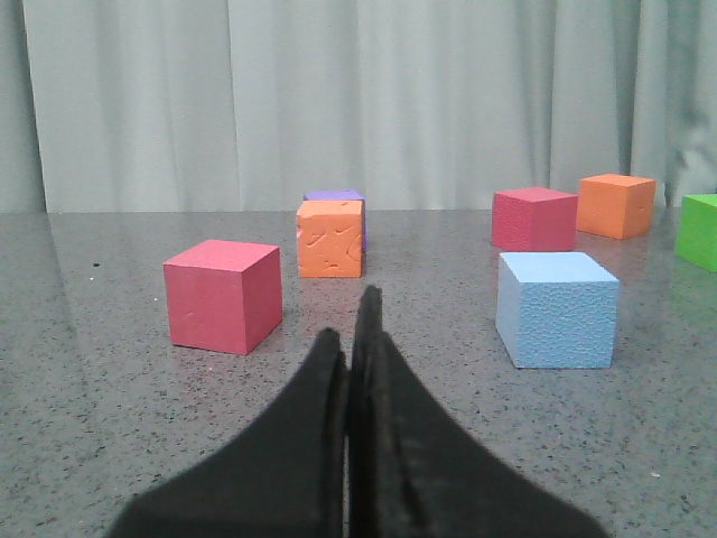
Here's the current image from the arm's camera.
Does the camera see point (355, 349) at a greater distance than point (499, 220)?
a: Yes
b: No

b

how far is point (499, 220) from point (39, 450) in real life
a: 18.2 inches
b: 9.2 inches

a

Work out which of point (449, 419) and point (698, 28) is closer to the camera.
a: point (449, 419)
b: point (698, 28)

a

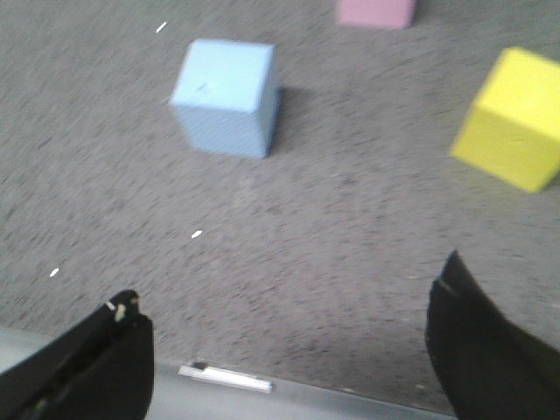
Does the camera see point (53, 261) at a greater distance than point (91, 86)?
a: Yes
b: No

b

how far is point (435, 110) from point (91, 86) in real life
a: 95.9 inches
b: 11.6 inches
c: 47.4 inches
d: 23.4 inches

b

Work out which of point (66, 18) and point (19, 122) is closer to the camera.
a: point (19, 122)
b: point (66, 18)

a

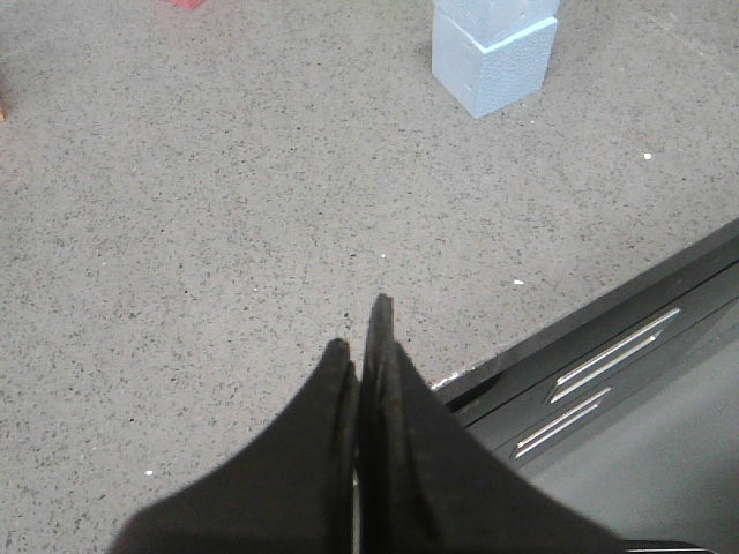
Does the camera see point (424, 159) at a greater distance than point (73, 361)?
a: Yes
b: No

a

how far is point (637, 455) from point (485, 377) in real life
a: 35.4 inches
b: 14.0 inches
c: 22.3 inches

a

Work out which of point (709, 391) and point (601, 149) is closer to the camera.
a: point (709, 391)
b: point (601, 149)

b

